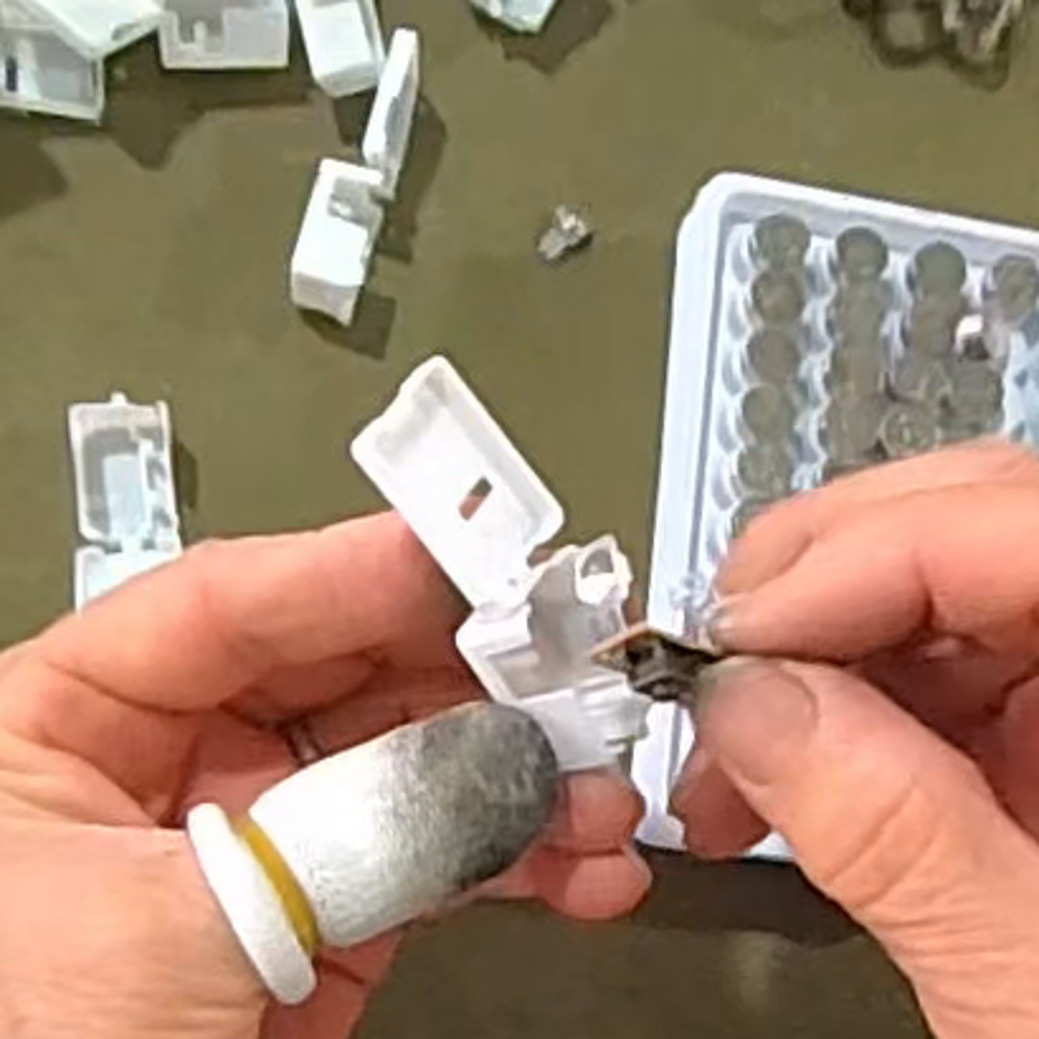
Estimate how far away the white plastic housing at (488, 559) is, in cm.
20.6
